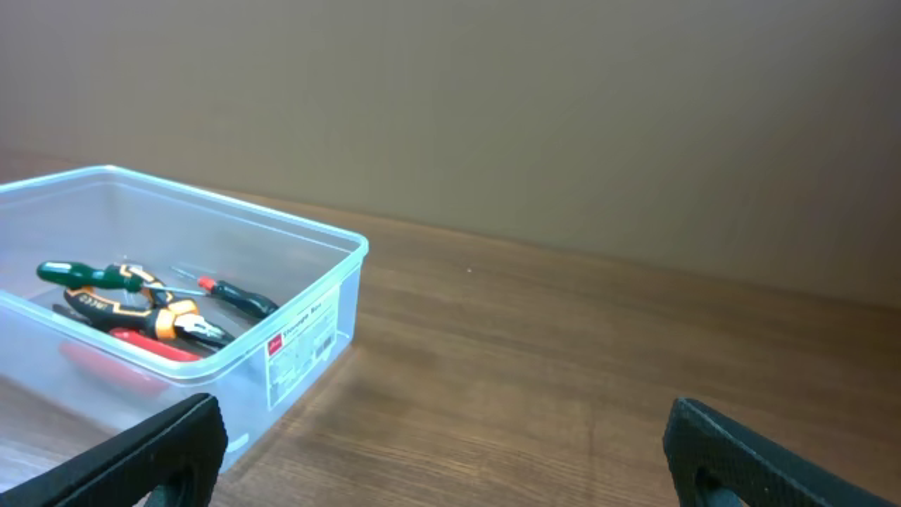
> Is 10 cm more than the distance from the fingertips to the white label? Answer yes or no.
No.
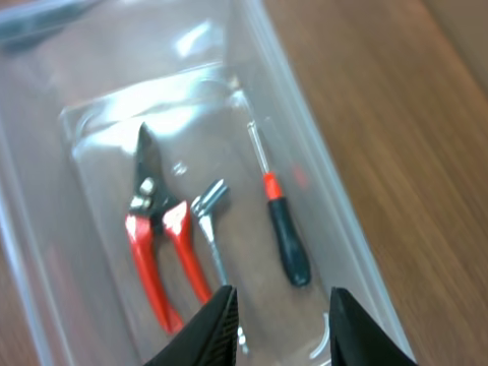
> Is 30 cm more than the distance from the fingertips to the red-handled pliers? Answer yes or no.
Yes.
